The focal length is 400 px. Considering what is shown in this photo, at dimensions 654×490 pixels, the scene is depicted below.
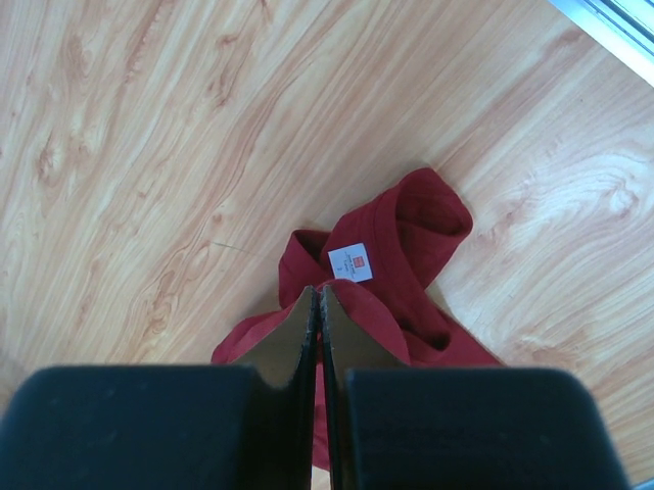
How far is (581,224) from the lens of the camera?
0.25m

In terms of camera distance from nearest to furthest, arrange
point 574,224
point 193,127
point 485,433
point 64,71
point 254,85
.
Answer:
1. point 485,433
2. point 574,224
3. point 254,85
4. point 193,127
5. point 64,71

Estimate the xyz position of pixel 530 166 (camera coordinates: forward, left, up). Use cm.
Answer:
(24.7, -13.1, 4.8)

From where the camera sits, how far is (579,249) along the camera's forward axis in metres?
0.25

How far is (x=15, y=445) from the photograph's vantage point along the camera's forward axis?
3.0cm

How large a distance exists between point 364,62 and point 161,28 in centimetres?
16.9

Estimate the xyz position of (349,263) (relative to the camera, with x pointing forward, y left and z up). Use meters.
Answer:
(0.273, -0.019, -0.014)

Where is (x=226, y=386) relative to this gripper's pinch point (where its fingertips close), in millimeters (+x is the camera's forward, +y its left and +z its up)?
(-116, 7, 8)

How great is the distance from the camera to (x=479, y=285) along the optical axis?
0.917ft

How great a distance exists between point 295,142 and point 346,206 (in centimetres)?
6.2

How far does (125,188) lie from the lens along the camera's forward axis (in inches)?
14.54

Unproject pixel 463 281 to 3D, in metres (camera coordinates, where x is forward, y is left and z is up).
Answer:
(0.283, -0.101, -0.027)

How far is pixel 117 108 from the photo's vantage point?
347 millimetres

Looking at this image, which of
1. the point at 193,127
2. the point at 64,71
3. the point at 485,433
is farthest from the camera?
the point at 64,71

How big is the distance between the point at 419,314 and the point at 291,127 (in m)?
0.17

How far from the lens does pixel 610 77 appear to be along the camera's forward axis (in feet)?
0.73

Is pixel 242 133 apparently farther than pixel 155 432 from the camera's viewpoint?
Yes

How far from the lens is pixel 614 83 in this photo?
22.1 centimetres

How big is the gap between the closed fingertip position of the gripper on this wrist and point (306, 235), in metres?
0.16

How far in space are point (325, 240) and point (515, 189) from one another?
13.4cm

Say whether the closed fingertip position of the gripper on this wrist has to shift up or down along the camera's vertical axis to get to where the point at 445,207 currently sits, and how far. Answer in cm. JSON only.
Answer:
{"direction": "up", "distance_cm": 4.4}

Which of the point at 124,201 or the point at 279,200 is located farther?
the point at 124,201

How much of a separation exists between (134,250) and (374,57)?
0.935 ft

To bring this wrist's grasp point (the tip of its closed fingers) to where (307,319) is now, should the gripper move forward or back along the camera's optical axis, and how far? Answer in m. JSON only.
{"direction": "back", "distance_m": 0.040}

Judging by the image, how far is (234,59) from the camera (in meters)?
0.30

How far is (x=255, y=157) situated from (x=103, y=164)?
16.5 cm
